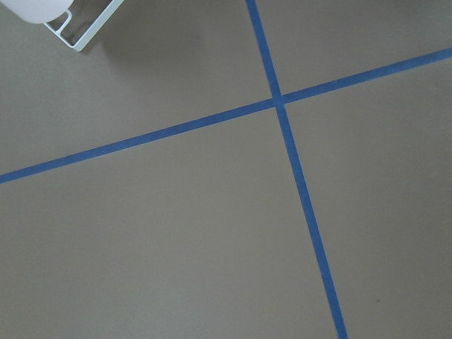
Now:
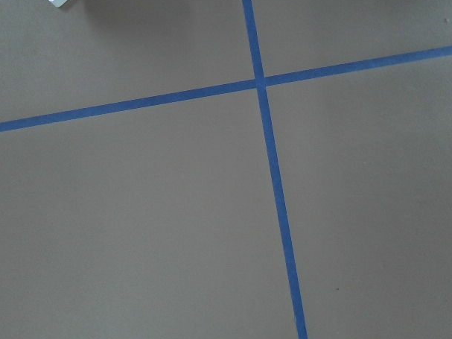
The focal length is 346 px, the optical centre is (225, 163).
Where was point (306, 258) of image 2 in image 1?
[342, 273]
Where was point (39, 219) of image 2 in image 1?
[82, 252]
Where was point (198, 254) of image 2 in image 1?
[233, 275]
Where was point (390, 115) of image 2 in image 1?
[416, 120]
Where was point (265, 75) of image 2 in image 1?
[282, 93]
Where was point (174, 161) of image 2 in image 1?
[201, 186]
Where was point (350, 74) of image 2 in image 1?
[369, 82]
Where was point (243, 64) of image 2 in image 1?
[259, 84]
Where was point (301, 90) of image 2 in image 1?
[321, 104]
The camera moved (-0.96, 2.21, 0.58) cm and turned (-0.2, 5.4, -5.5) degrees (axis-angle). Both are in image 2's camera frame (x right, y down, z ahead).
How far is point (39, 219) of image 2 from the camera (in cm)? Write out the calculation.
Same point in image 1: (82, 252)
Lens distortion: small
Without the rotation = (82, 252) rotated by (0.2, -5.4, 5.5) degrees = (34, 238)
Shift in y = 238 - 219 = 19 px
Pixels from centre = 238 - 163 = 75 px
Depth = (focal length × move down - pixels from centre × move ahead) / shift = (346 × 2.21 - 75 × 0.58) / 19 = (764.66 - 43.5) / 19 = 721.16 / 19 = 38.0 cm
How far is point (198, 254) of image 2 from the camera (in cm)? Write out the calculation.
Same point in image 1: (233, 275)
Lens distortion: small
Without the rotation = (233, 275) rotated by (0.2, -5.4, 5.5) degrees = (190, 273)
Shift in y = 273 - 254 = 19 px
Pixels from centre = 273 - 163 = 110 px
Depth = (focal length × move down - pixels from centre × move ahead) / shift = (346 × 2.21 - 110 × 0.58) / 19 = (764.66 - 63.8) / 19 = 700.86 / 19 = 36.9 cm
